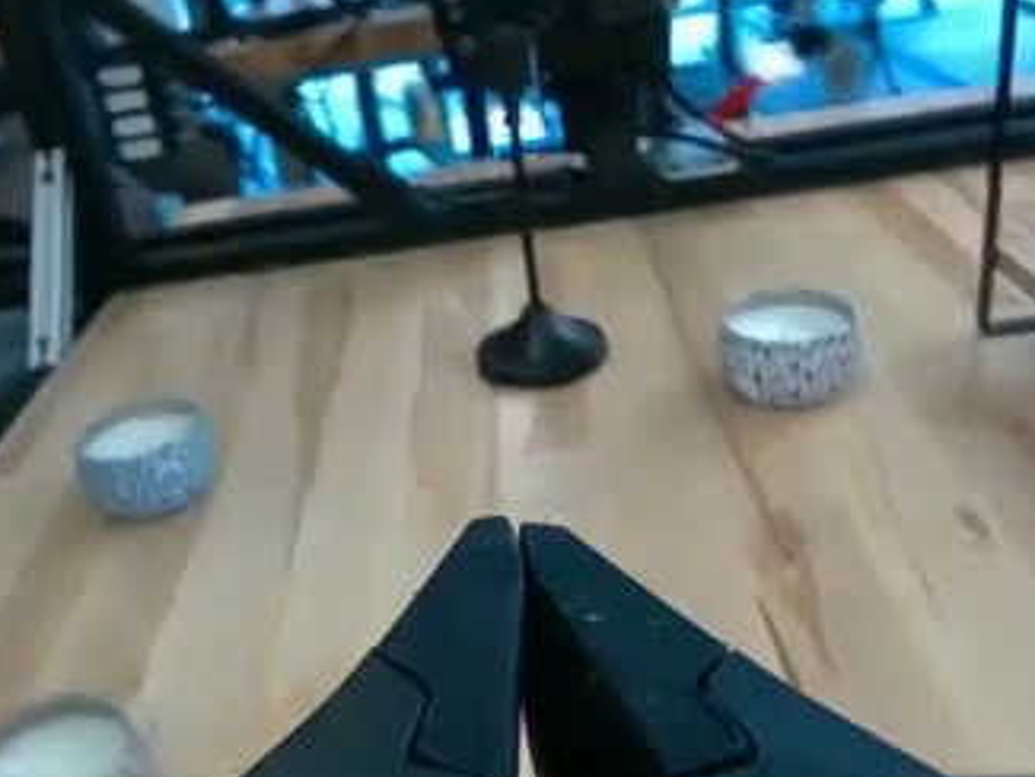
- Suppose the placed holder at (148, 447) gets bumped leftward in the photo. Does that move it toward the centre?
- no
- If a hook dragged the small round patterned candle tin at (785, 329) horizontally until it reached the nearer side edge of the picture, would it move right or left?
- right
